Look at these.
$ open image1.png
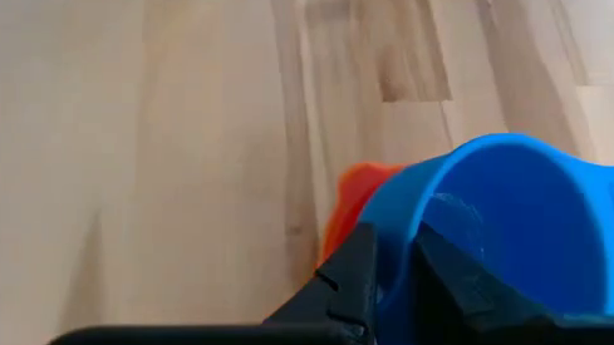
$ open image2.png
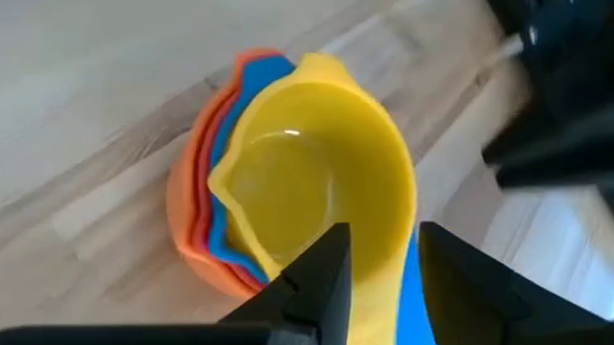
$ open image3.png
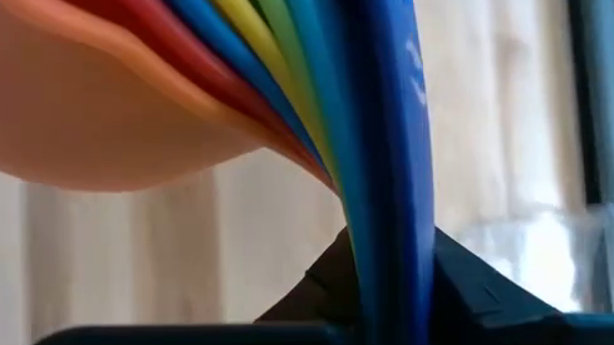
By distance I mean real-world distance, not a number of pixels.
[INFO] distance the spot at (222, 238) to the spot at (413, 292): 0.180 m.
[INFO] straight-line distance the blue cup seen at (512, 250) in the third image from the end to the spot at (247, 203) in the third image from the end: 0.127 m.
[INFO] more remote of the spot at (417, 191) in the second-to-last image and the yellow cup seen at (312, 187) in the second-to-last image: The spot at (417, 191) in the second-to-last image.
